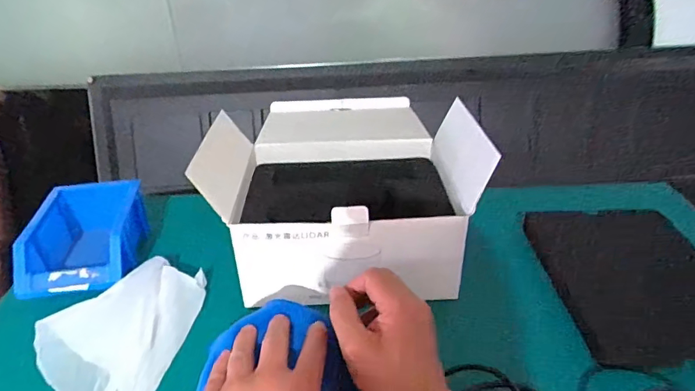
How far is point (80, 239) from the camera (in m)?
0.563
